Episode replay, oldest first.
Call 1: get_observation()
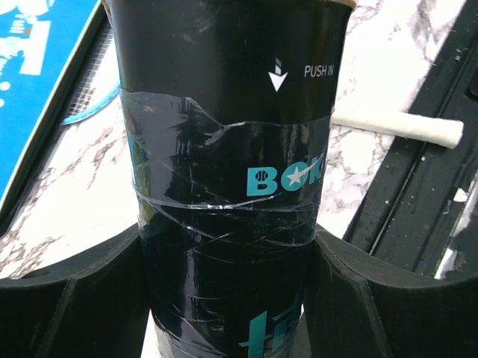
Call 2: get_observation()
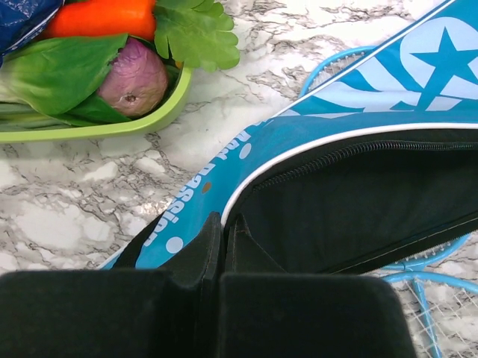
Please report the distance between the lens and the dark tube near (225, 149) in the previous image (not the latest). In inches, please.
2.6
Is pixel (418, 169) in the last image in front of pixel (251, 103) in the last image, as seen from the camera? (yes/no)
yes
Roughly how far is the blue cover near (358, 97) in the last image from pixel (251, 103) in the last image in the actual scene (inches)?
4.5
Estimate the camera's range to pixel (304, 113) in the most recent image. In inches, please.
12.3
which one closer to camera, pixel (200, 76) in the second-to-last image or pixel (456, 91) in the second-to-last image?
pixel (200, 76) in the second-to-last image
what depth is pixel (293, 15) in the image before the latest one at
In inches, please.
2.3
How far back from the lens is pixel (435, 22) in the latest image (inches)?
12.3
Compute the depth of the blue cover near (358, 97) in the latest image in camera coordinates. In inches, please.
12.1
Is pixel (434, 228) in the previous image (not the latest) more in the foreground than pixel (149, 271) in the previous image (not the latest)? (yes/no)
no
